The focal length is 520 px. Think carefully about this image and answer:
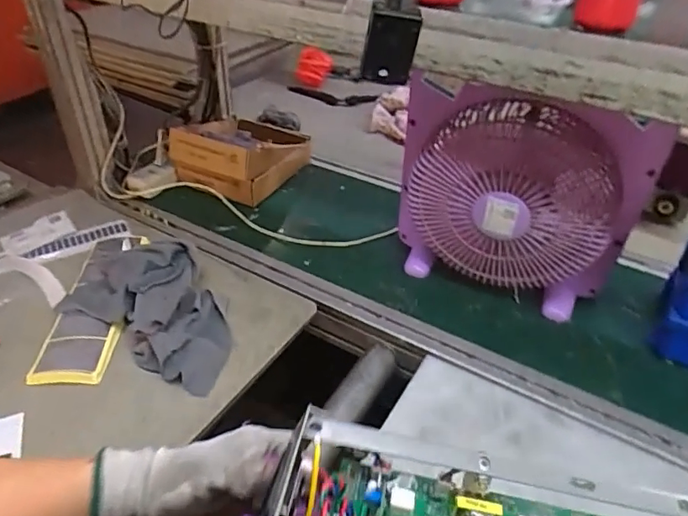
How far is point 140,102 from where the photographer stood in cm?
135.5

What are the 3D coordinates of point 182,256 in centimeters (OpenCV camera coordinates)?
(-22.8, -0.2, 73.4)

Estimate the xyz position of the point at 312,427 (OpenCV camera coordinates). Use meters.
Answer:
(-0.019, 0.102, 0.313)

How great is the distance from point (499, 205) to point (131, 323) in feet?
1.610

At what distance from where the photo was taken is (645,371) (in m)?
0.714

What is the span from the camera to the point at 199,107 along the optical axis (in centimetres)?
119.7

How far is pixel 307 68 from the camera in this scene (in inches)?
52.77

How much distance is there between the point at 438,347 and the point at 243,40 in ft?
3.142

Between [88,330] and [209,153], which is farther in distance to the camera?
[209,153]

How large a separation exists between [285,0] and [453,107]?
0.248 m

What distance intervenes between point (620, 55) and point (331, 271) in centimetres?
47.8

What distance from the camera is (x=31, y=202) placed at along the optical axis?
91.6cm

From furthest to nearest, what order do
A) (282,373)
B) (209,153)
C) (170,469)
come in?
(209,153) → (282,373) → (170,469)

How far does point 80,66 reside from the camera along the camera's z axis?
0.808 m

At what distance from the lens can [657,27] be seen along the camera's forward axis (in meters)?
0.630

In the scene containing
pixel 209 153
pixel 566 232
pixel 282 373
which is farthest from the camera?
pixel 209 153

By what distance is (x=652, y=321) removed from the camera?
2.448 feet

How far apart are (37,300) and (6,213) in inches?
9.27

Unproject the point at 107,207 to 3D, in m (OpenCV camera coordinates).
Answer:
(-0.420, -0.090, 0.915)

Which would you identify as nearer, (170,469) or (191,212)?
(170,469)

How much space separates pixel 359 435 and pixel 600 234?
1.567ft

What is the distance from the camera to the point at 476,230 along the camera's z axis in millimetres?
707
